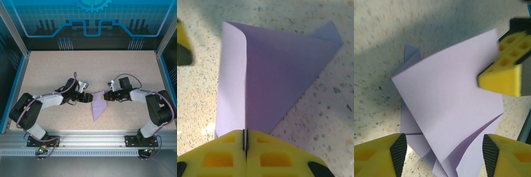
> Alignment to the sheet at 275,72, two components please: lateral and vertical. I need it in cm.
Needs 1.6 centimeters to the right and 2.4 centimeters up to point at the sheet at 275,72.
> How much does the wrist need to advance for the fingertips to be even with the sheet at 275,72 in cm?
2.6 centimeters or so.
